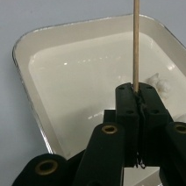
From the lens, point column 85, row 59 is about 7.0 inches away.
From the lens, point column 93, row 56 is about 7.2 inches away.
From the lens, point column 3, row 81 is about 6.2 inches away.
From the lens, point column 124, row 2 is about 9.7 inches away.
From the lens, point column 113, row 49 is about 7.5 inches away.
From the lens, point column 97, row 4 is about 9.2 inches away.
